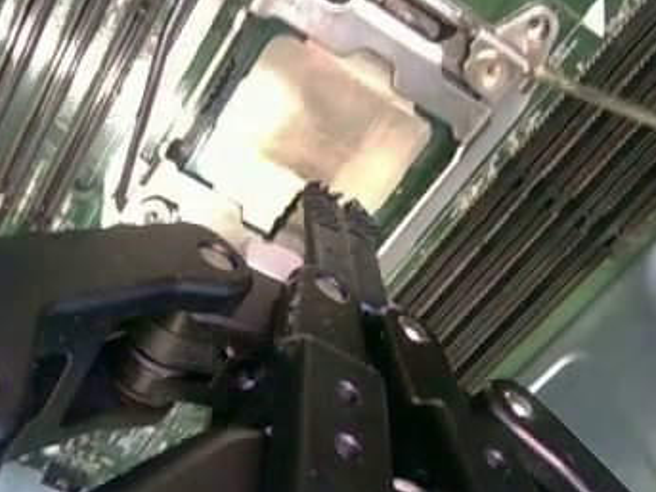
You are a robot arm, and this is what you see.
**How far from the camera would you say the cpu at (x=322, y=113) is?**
About 170 mm from the camera.

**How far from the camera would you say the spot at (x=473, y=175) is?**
About 189 mm from the camera.

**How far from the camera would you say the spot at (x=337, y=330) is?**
About 113 mm from the camera.

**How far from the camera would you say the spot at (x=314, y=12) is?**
About 160 mm from the camera.

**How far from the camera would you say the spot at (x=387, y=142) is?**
About 175 mm from the camera.

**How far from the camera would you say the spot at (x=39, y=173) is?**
About 179 mm from the camera.

